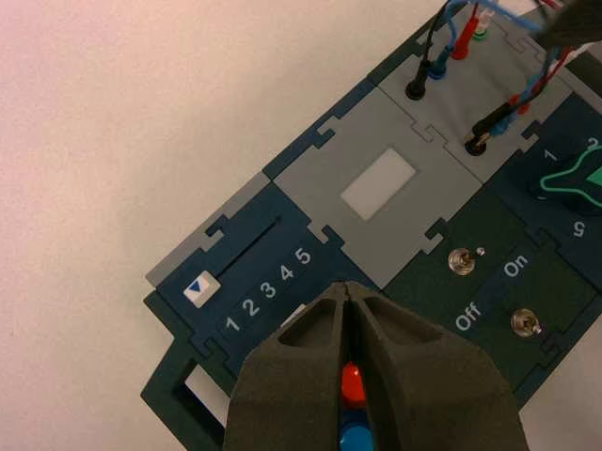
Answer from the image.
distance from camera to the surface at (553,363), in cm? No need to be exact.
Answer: 25 centimetres.
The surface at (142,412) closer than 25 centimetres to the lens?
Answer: No.
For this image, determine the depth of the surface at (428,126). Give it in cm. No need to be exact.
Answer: 28 centimetres.
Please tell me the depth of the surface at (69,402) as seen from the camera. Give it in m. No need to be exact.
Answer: 0.33 metres.
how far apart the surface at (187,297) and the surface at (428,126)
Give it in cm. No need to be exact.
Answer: 19 centimetres.
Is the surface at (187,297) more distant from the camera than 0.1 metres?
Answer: Yes.
